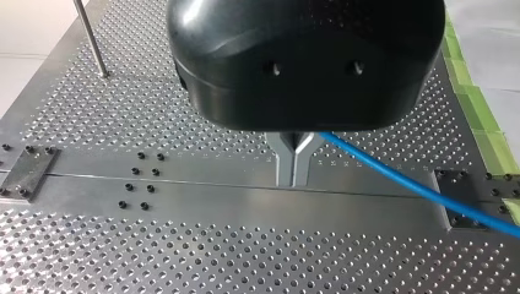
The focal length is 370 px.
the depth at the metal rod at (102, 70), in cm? 69.1 centimeters
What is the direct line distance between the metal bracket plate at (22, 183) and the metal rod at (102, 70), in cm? 25.7 centimeters
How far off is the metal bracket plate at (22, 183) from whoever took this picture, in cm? 53.3 centimeters
